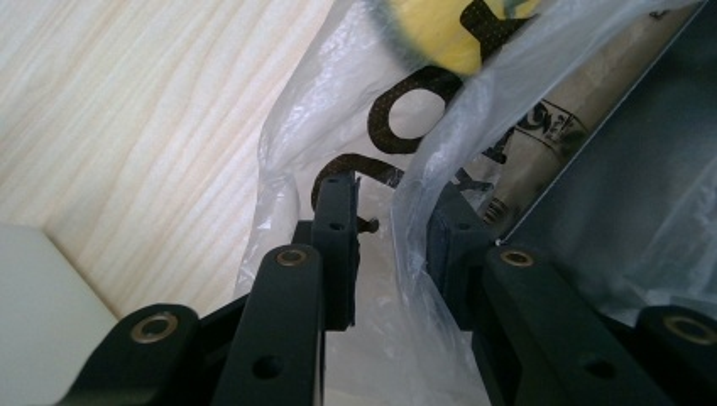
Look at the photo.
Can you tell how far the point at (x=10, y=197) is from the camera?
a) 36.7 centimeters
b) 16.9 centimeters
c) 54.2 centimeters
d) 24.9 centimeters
b) 16.9 centimeters
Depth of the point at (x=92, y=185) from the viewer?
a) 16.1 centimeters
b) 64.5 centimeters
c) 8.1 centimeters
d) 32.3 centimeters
a) 16.1 centimeters
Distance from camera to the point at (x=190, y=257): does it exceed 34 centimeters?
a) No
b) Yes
a) No
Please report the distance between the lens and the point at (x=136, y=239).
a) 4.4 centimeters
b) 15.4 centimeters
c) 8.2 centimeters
b) 15.4 centimeters
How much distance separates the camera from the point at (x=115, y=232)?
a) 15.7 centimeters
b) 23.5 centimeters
a) 15.7 centimeters
